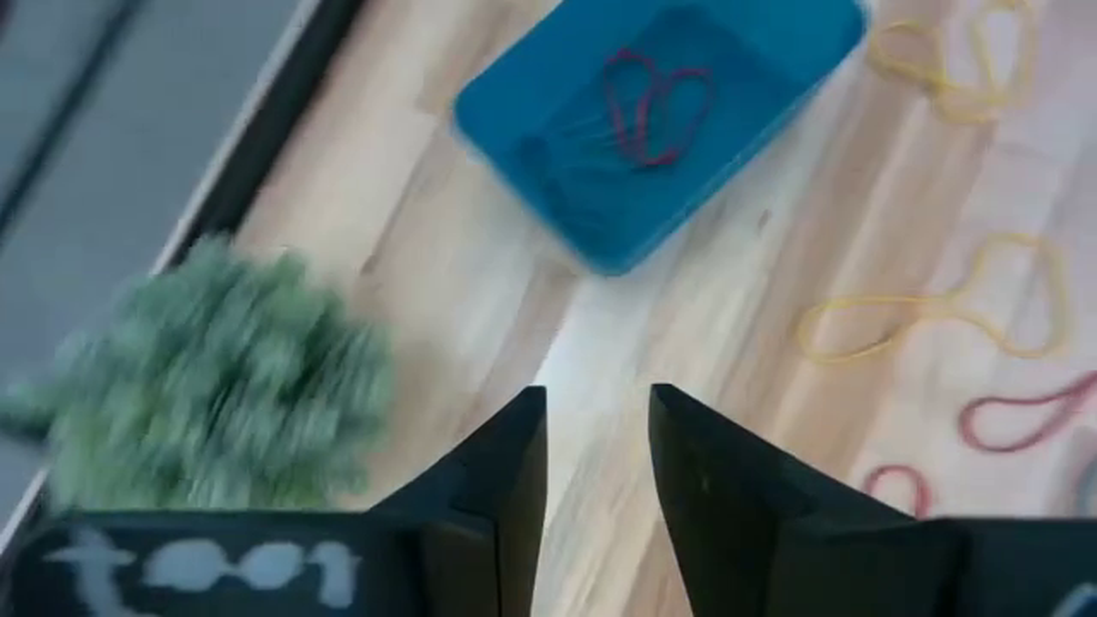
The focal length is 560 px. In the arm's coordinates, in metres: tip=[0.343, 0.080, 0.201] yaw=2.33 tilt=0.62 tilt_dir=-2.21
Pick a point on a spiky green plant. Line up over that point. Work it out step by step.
Spiky green plant: at (208, 408)
Spot straight below the gripper: (619, 444)
Error right in the image ≈ -0.153 m
Error up in the image ≈ 0.010 m
Image right, in the arm's axes = (cos(yaw), sin(yaw)) = (cos(2.33), sin(2.33)) = (-0.688, 0.725)
Image up, in the arm's axes = (-sin(yaw), cos(yaw)) = (-0.725, -0.688)
Move = error right · image right + error up · image up = -0.153 · (-0.688, 0.725) + 0.010 · (-0.725, -0.688) = (0.098, -0.118) m
Goal = tip + move = (0.343, 0.080) + (0.098, -0.118) = (0.441, -0.038) m
Distance to move = √(0.098² + (-0.118)²) = 0.153 m
Lined up to begin with (within 0.02 m)? 0.153 ≥ 0.02, so no
